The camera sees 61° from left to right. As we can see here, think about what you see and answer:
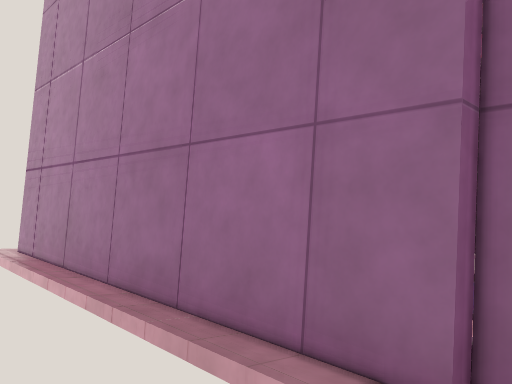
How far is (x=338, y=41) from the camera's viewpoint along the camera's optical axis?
103.1 cm

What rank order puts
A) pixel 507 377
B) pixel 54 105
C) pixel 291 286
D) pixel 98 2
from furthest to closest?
1. pixel 54 105
2. pixel 98 2
3. pixel 291 286
4. pixel 507 377

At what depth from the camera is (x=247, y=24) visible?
129.8 cm

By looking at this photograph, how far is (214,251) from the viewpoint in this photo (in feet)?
4.291

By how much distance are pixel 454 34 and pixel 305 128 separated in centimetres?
38.8

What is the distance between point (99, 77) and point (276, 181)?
1394 millimetres

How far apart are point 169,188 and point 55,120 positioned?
4.689 feet

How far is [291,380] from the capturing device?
846 mm

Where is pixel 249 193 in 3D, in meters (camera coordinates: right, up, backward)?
(-0.018, -0.004, -1.215)

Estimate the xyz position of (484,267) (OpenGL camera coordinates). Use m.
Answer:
(0.430, -0.142, -0.817)

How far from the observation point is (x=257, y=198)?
3.899ft

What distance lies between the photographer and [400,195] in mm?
872

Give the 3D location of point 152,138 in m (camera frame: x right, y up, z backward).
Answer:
(-0.397, 0.205, -1.667)

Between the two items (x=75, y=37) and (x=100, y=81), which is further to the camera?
(x=75, y=37)

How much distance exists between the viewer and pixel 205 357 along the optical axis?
39.92 inches

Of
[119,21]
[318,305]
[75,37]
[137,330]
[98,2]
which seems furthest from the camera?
[75,37]

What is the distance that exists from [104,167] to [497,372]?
1698mm

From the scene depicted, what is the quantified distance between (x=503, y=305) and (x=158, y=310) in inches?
38.94

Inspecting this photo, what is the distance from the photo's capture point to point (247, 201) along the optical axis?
1218 millimetres

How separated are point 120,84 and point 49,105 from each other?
1023 mm

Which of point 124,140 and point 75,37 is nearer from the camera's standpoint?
point 124,140

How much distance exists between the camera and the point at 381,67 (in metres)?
0.935

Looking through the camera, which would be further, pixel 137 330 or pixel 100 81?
pixel 100 81
